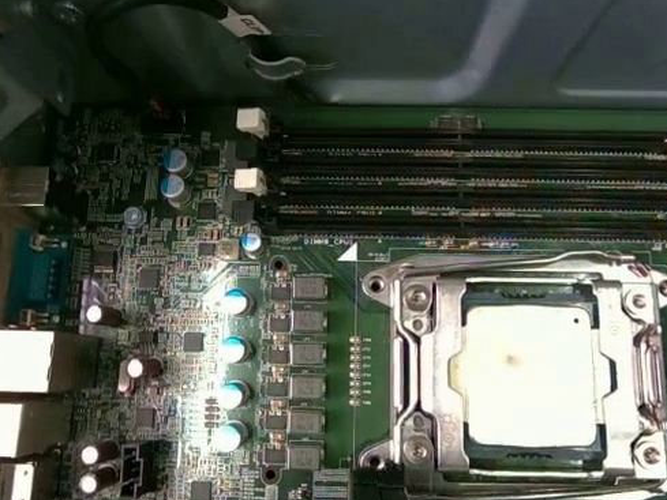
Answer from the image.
i need the depth for the metal cpu cover at pixel x=524, y=286
Measure in centimeters. Answer: 17.4
how far away is the closed cpu cover at pixel x=427, y=337 from the camera in this shot
Measure in centimeters. Answer: 16.7
camera to the silvery cpu at pixel x=529, y=371 distance pls
Measure in centimeters. Answer: 16.3
